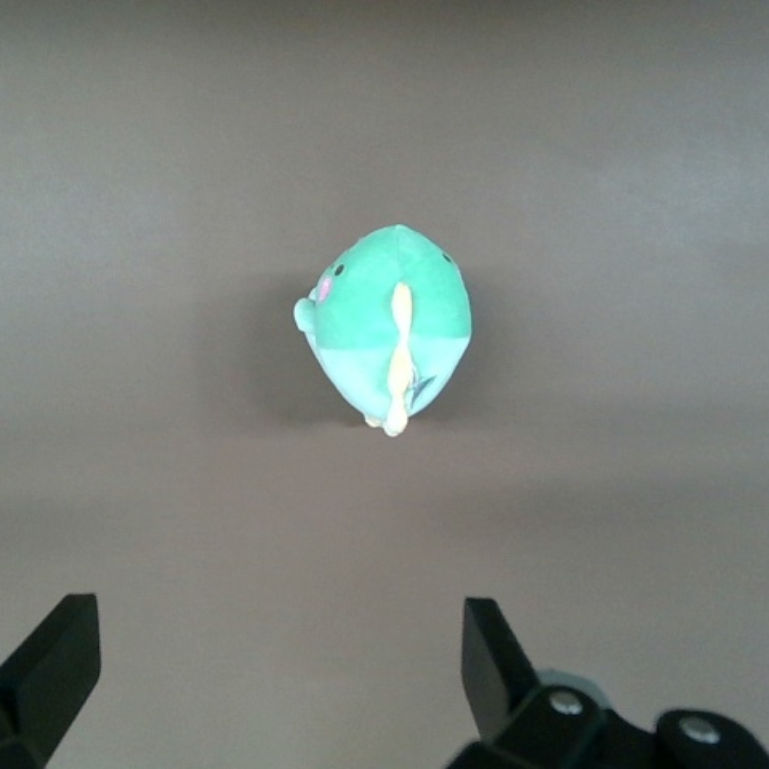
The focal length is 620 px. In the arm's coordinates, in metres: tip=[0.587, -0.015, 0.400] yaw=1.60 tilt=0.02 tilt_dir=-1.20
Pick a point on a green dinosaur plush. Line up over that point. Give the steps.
Green dinosaur plush: pixel (385, 321)
Going straight down, the gripper lands at: (318, 399)
Error right in the image ≈ 0.045 m
Error up in the image ≈ 0.074 m
Image right, in the arm's axes = (cos(yaw), sin(yaw)) = (cos(1.60), sin(1.60)) = (-0.029, 1.000)
Image up, in the arm's axes = (-sin(yaw), cos(yaw)) = (-1.000, -0.029)
Move = error right × image right + error up × image up = 0.045 × (-0.029, 1.000) + 0.074 × (-1.000, -0.029) = (-0.075, 0.043) m
Target = tip + move = (0.587, -0.015) + (-0.075, 0.043) = (0.512, 0.028) m
Length of the move = √((-0.075)² + 0.043²) = 0.086 m
Already lined up (within 0.02 m)? 0.086 ≥ 0.02, so no
